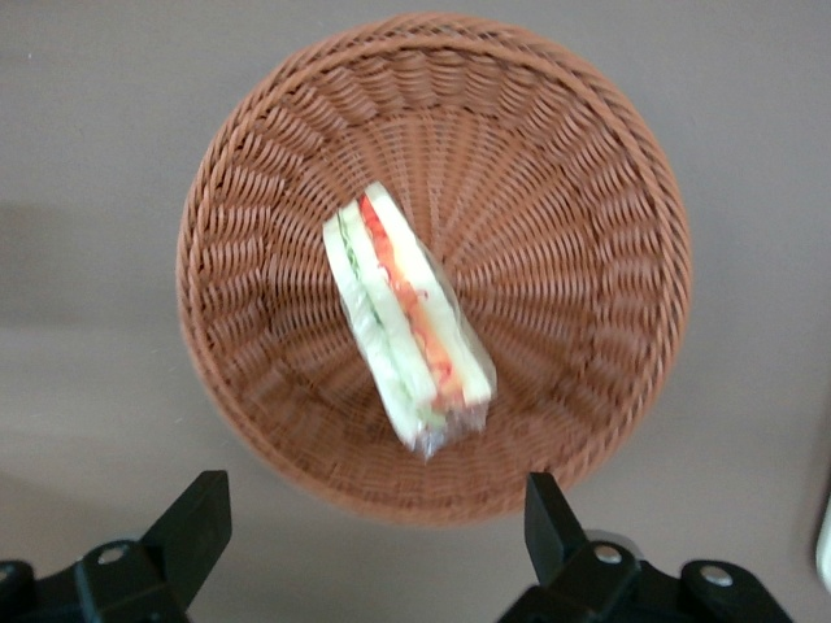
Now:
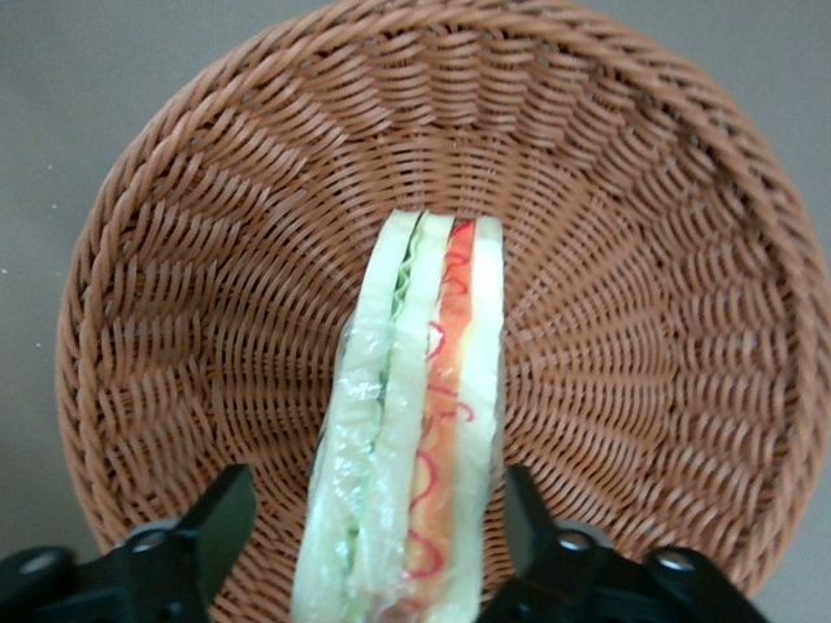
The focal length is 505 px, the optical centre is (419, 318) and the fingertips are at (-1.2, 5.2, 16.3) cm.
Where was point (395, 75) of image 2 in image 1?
[310, 111]
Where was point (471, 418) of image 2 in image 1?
[427, 295]
